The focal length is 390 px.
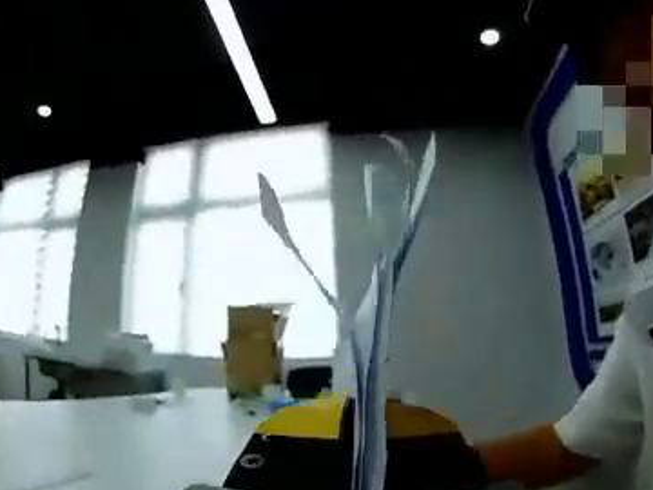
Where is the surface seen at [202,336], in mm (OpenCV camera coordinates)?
(-917, 681, 2660)

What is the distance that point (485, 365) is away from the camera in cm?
231.1

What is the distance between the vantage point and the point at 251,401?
1501 millimetres

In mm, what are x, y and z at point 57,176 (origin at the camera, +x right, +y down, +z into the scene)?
(-2892, -661, 3283)

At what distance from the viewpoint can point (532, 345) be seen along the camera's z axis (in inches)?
89.75

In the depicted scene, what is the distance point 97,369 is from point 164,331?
630 millimetres

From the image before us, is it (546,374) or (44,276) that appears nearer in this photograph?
(546,374)

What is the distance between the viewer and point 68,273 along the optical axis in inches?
115.34

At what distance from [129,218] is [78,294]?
83.8 cm

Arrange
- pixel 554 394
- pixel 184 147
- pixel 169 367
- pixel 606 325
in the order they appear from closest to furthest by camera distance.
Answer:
pixel 606 325, pixel 554 394, pixel 169 367, pixel 184 147

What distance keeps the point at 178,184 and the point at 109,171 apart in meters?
0.816

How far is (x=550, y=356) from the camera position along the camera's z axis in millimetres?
2225

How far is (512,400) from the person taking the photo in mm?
2202

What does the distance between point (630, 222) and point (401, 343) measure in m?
1.613

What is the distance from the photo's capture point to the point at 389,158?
285.6 centimetres

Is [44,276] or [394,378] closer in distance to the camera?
[394,378]

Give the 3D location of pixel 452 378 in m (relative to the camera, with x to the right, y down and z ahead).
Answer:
(0.823, 0.897, 2.332)

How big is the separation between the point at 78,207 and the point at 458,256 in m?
3.390

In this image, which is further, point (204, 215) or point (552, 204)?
point (204, 215)

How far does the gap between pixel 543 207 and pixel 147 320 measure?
3157mm

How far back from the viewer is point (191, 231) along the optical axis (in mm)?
2912

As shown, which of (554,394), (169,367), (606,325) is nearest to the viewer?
(606,325)

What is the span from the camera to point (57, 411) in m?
0.814
